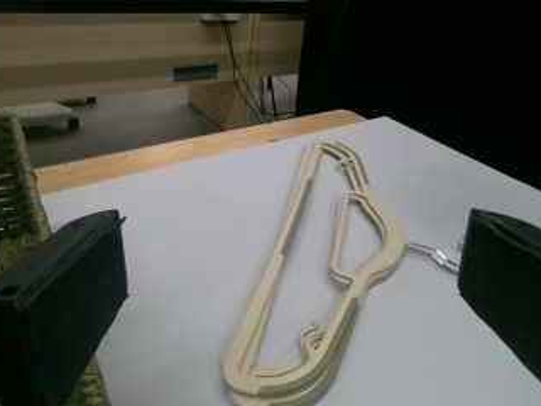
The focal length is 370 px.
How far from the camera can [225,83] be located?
184.8cm

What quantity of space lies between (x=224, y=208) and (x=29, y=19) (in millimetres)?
1166

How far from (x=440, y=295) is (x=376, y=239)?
0.285ft

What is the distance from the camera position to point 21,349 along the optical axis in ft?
0.18

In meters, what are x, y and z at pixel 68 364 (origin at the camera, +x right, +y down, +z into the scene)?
(-0.038, 0.030, 0.067)

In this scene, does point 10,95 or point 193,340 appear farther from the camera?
point 10,95

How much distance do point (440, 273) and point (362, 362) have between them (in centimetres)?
15.0

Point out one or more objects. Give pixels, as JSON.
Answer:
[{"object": "hangers", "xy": [315, 278]}]

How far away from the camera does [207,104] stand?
2.05m

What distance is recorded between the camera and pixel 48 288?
60 millimetres

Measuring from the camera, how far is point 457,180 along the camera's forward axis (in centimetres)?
55.1

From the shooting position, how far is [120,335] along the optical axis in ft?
0.90

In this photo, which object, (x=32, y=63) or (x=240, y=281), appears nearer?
(x=240, y=281)

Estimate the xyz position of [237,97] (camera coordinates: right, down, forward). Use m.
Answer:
(-0.164, -0.520, 1.801)

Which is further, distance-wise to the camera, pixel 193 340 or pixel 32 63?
pixel 32 63

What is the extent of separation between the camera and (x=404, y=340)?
30.9cm

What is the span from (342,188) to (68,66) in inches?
47.93

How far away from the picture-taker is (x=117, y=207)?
0.40 m
